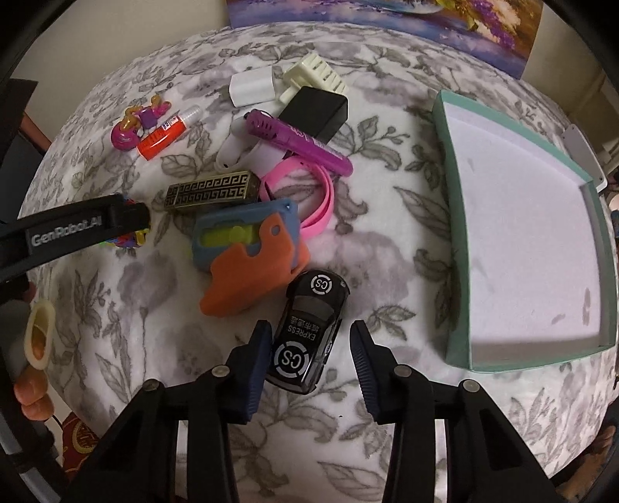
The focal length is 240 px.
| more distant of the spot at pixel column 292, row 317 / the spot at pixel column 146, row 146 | the spot at pixel column 146, row 146 |
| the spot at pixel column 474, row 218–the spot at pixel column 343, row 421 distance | 16.9 cm |
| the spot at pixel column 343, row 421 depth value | 12.2 cm |
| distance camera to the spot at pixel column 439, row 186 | 15.7 cm |
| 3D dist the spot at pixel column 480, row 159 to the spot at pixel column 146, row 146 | 31.2 cm |
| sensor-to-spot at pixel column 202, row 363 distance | 13.5 cm |
